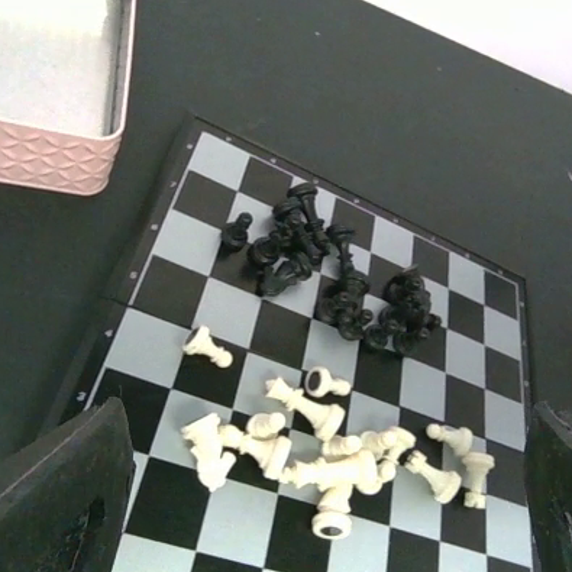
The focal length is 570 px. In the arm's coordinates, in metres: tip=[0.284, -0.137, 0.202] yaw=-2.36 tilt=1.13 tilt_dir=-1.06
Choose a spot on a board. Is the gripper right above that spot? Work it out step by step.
Board: pixel (239, 536)
Going straight down, the gripper lands at: (110, 551)
Offset right in the image ~ 0.054 m
Offset up in the image ~ 0.010 m
Image right, in the arm's axes = (cos(yaw), sin(yaw)) = (cos(-2.36), sin(-2.36)) = (-0.710, -0.704)
Image up, in the arm's axes = (-sin(yaw), cos(yaw)) = (0.704, -0.710)
Move = offset right * image right + offset up * image up = 0.054 * (-0.710, -0.704) + 0.010 * (0.704, -0.710) = (-0.031, -0.045) m
Goal = tip + move = (0.284, -0.137) + (-0.031, -0.045) = (0.253, -0.182) m
Distance to move = sqrt((-0.031)**2 + (-0.045)**2) = 0.055 m
Lined up (within 0.02 m)? 0.055 >= 0.02, so no
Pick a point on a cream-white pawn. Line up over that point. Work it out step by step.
Cream-white pawn: pixel (445, 482)
Going straight down, the gripper lands at: (110, 551)
Offset right in the image ~ 0.159 m
Offset up in the image ~ 0.041 m
Image right, in the arm's axes = (cos(yaw), sin(yaw)) = (cos(-2.36), sin(-2.36)) = (-0.710, -0.704)
Image up, in the arm's axes = (-sin(yaw), cos(yaw)) = (0.704, -0.710)
Move = offset right * image right + offset up * image up = 0.159 * (-0.710, -0.704) + 0.041 * (0.704, -0.710) = (-0.084, -0.141) m
Goal = tip + move = (0.284, -0.137) + (-0.084, -0.141) = (0.200, -0.278) m
Distance to move = sqrt((-0.084)**2 + (-0.141)**2) = 0.164 m
Lined up to begin with (within 0.02 m)? 0.164 >= 0.02, so no
